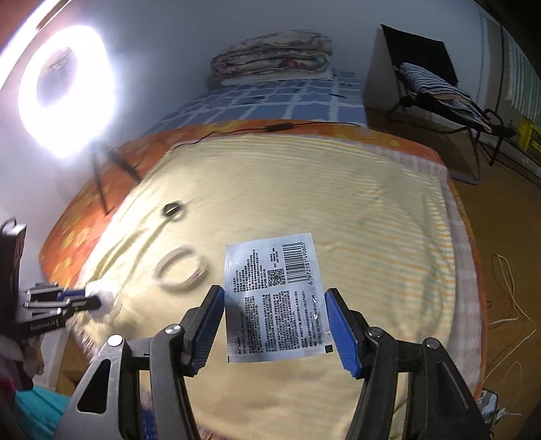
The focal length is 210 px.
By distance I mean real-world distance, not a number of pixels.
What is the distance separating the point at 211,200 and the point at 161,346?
11.02 inches

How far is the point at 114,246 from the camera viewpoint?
0.950 ft

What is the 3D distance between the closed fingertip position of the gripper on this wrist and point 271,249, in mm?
28

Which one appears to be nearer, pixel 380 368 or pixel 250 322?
pixel 380 368

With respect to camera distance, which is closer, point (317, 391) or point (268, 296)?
point (268, 296)

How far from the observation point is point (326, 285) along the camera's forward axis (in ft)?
0.70

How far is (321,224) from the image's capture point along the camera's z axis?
0.859ft

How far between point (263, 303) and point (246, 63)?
1342 millimetres

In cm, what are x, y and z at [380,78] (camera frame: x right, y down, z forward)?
(83.7, -121.0, 109.0)

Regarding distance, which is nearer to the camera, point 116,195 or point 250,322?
point 250,322

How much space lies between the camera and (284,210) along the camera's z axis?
0.931 feet

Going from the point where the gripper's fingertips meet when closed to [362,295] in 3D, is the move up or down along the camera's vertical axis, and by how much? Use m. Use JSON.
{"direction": "down", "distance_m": 0.028}

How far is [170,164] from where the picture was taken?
0.42m

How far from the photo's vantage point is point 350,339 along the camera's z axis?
2.75 inches

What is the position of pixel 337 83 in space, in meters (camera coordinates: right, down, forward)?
(0.355, -0.826, 0.866)

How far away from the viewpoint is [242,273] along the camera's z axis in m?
0.13

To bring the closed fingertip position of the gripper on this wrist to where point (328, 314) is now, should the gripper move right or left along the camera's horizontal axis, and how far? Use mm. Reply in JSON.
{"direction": "right", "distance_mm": 30}

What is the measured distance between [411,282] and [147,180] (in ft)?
1.70

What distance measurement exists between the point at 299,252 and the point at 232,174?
26.0 cm

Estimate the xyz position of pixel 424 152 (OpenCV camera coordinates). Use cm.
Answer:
(37.7, -20.5, 38.2)

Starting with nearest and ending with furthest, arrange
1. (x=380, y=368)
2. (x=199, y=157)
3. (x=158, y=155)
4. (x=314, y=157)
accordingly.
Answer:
1. (x=380, y=368)
2. (x=314, y=157)
3. (x=199, y=157)
4. (x=158, y=155)

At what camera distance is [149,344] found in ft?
0.21

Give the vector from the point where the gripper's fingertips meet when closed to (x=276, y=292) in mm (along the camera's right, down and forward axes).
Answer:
(2, -3, -11)

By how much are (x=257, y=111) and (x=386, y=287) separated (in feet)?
2.25

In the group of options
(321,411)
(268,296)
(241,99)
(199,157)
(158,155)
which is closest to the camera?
(268,296)

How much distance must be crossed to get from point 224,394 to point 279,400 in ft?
0.18

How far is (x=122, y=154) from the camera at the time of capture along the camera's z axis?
62.6 centimetres
